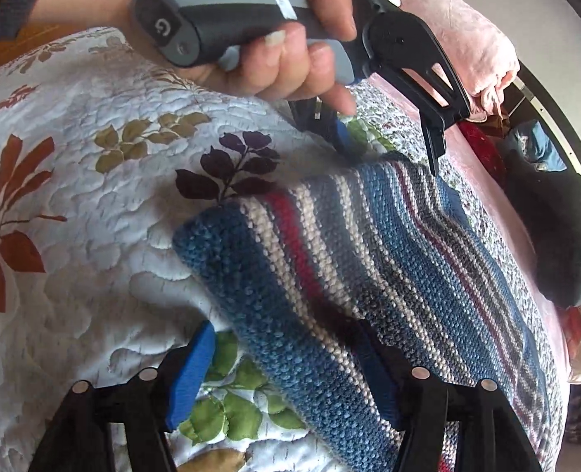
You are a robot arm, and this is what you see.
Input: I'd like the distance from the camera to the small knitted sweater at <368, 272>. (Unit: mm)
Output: 151 millimetres.
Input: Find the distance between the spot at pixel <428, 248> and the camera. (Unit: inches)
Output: 7.2 inches.
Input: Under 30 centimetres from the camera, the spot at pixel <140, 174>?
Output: Yes.
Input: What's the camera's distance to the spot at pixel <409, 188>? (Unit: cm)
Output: 19.7 centimetres.
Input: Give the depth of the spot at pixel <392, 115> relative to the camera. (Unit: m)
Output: 0.367 metres.
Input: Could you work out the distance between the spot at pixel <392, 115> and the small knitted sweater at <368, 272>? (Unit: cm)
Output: 33.7 centimetres.
